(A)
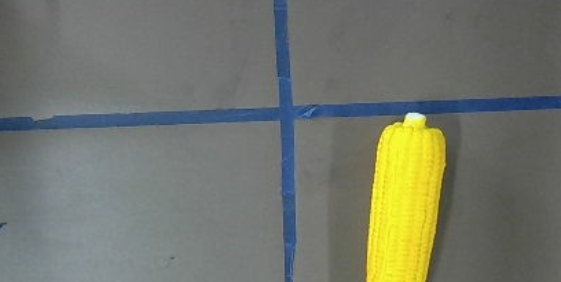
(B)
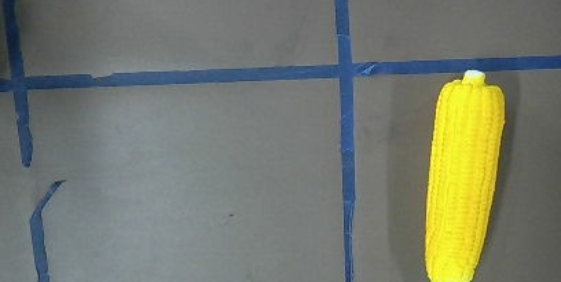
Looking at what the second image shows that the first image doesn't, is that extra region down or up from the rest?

down

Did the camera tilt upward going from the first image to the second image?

no

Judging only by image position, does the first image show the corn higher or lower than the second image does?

lower

